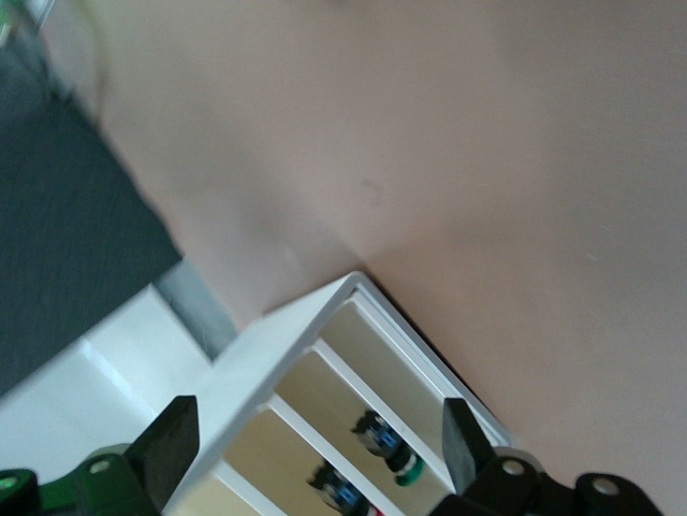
Check the distance from my fingertips to the green cap near [410, 476]. (Unit: centimeters) A rough figure will do. Just the number. 31
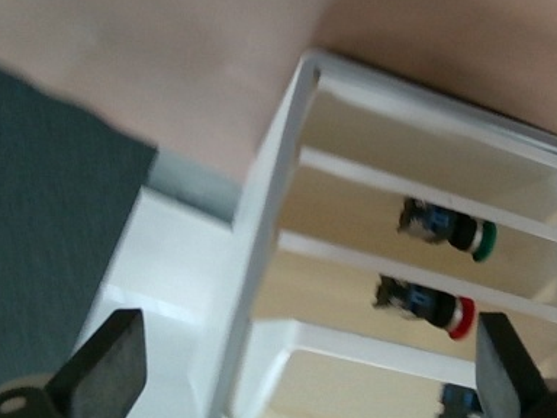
Check the distance from my fingertips to the green-capped button. (Unit: centimeters) A rough figure will do. Just the number. 32
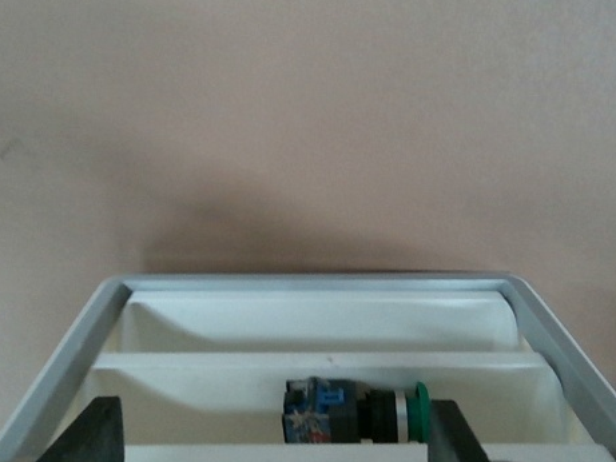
Check the distance from my fingertips to the green-capped push button near [360, 410]. (Unit: centimeters) A rough figure will do. Just the number. 12
